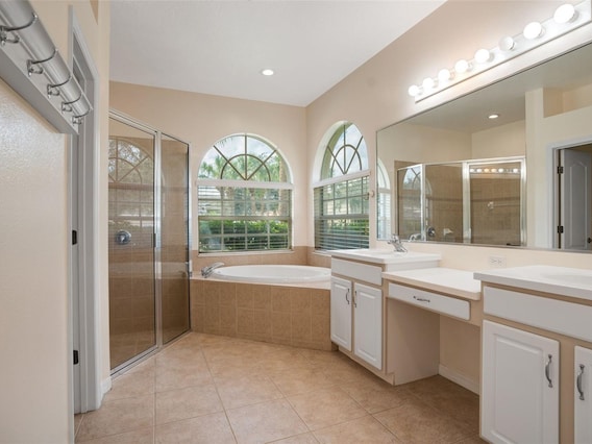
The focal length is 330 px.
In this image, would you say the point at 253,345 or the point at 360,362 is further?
the point at 253,345

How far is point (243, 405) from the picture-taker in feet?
6.61

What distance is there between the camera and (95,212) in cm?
198

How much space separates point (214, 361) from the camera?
2678 millimetres

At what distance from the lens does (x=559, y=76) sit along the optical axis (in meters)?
1.73

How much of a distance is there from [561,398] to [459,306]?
0.52m

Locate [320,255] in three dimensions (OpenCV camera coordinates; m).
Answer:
(0.31, 0.43, 4.21)

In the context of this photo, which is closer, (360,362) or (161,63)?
(360,362)

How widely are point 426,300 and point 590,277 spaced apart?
2.39ft

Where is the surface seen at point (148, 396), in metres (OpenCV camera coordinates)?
(-0.95, 1.12, 2.14)

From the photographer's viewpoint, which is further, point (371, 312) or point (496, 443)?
point (371, 312)

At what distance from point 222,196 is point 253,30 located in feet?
6.69

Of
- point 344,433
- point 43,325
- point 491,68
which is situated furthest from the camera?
point 491,68

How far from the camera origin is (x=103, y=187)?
214 cm

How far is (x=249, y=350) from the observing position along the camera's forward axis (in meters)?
2.89

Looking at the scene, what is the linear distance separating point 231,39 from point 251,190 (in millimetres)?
1920

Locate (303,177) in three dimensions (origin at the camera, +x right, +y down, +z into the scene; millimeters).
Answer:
(107, -609, 4570)

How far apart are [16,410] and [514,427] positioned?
5.76ft

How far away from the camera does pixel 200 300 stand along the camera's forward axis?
133 inches

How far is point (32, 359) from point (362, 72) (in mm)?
3340

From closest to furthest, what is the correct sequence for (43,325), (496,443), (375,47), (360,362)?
(43,325), (496,443), (360,362), (375,47)

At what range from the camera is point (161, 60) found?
3.22m

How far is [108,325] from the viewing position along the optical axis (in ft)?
7.57
